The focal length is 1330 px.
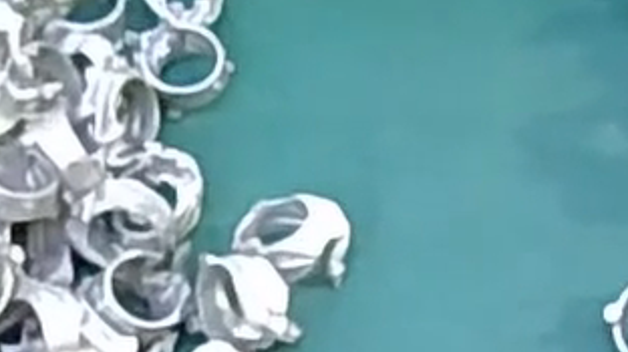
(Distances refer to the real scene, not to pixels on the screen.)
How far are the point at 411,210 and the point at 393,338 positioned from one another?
0.130 feet

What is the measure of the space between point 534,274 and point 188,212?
94mm

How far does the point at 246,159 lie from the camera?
383 millimetres

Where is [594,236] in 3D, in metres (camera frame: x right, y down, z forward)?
(0.075, 0.016, 0.352)

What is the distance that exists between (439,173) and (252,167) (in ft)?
0.174

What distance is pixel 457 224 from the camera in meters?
0.362

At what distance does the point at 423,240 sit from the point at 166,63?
97mm

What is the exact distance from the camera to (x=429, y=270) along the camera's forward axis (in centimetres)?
35.5

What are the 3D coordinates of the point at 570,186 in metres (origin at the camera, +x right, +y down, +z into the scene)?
(0.071, 0.003, 0.362)

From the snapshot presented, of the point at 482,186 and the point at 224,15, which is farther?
the point at 224,15

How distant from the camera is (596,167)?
364 mm

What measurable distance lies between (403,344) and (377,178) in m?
0.054

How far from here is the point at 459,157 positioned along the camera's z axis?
14.73 inches

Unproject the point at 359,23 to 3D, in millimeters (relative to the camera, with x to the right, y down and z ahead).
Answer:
(14, -47, 406)

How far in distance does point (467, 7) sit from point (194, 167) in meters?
0.098

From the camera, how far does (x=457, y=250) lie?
356mm

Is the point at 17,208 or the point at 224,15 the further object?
the point at 224,15

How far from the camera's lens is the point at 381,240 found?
0.363 metres

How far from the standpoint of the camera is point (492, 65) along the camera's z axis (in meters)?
0.390

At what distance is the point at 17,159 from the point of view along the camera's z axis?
360 mm
